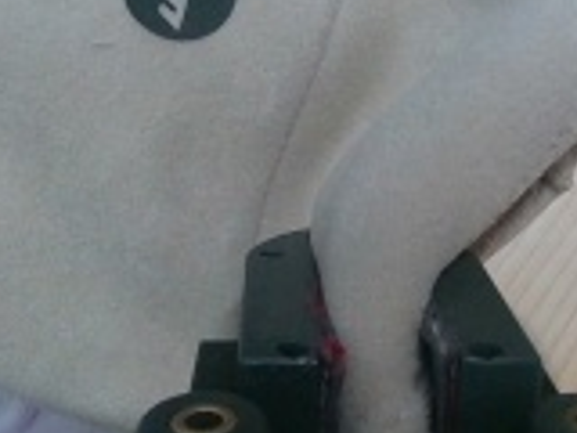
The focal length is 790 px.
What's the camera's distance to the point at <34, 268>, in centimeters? 10.3 cm.
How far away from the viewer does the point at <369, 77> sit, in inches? 4.5 in.
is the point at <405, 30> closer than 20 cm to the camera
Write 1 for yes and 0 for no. 1
